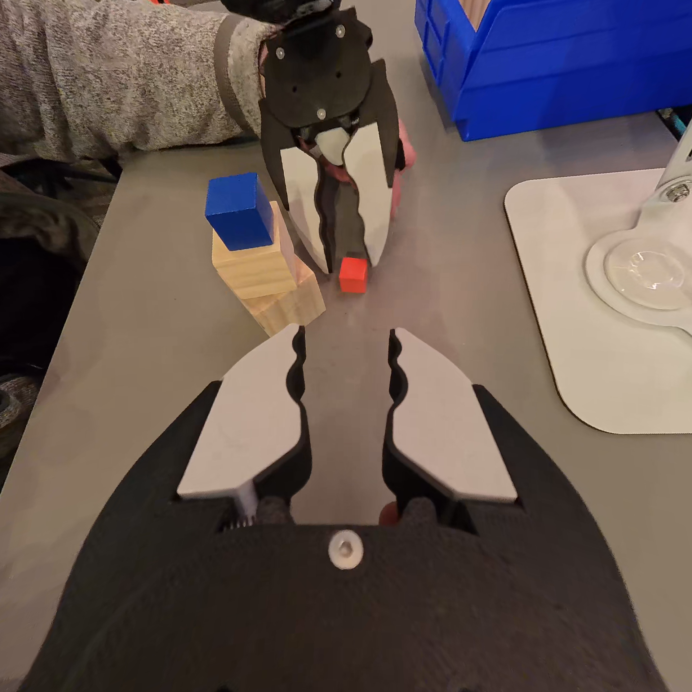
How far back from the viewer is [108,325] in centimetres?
26.0

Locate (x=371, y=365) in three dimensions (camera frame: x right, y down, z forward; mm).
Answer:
(19, 15, 221)

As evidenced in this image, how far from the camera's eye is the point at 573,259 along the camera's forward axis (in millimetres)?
234

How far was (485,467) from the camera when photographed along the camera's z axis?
0.068 metres

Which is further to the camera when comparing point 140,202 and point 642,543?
point 140,202

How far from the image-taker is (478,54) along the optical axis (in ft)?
0.751

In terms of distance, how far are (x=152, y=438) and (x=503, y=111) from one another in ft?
1.376

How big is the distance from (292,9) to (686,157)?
27.8 cm

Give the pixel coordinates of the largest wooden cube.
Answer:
[291,307]

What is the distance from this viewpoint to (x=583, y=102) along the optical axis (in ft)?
0.907

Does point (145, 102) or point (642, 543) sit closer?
point (642, 543)

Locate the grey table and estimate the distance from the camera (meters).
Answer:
(430, 299), 0.238 meters

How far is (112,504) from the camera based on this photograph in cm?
6.0

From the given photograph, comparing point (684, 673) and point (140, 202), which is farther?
point (140, 202)

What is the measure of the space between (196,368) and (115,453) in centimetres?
8.1

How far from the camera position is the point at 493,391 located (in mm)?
204

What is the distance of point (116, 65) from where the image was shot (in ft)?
0.915

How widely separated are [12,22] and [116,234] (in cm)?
18.4

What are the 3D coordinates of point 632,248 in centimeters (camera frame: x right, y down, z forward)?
(22.0, -7.4, 22.2)
